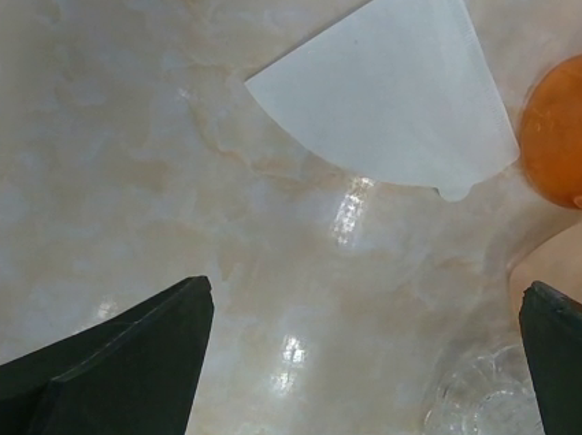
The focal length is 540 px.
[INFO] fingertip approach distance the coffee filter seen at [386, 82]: 14.5 centimeters.
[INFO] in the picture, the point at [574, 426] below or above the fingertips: Below.
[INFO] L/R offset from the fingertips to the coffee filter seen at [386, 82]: Right 1.1 centimeters.
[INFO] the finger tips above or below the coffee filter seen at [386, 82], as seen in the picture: Below.
